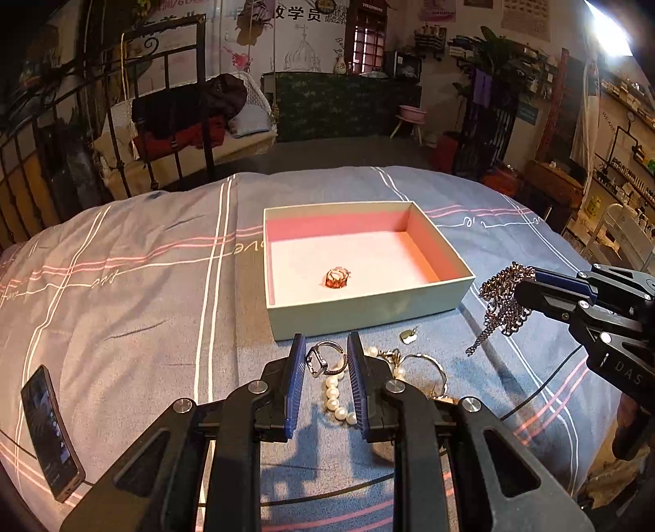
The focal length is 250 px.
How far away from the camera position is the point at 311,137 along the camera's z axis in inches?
90.37

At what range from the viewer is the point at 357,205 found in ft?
1.012

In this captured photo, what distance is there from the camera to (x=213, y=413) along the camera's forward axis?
0.223 ft

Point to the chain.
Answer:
(502, 303)

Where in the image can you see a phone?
(51,430)

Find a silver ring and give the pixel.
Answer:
(324, 360)

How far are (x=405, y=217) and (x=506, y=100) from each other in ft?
8.350

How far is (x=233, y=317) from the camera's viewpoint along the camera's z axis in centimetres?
24.4

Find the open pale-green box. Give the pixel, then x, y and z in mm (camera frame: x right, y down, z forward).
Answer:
(360, 313), at (29, 32, 213)

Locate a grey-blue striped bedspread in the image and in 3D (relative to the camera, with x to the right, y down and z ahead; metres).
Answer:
(143, 295), at (-0.227, 0.024, 0.251)

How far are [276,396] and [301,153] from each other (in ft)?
7.304

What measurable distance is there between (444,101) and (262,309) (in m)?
3.298

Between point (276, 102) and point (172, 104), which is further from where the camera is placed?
point (276, 102)

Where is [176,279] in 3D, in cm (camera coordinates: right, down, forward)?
(-18.9, 0.4, 27.6)

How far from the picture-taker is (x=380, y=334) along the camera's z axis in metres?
0.229

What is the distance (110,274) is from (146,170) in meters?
1.115

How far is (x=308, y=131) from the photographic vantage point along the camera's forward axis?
88.20 inches

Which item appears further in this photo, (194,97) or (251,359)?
(194,97)

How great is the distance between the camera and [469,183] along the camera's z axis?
0.514 meters

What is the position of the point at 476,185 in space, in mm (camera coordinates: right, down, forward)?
(363, -219, 508)

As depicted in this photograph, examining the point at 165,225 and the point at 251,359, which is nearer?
the point at 251,359

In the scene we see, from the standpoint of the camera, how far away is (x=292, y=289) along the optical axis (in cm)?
26.5

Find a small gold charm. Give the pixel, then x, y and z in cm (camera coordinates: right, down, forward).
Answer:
[408,336], at (7.7, 5.8, 22.6)
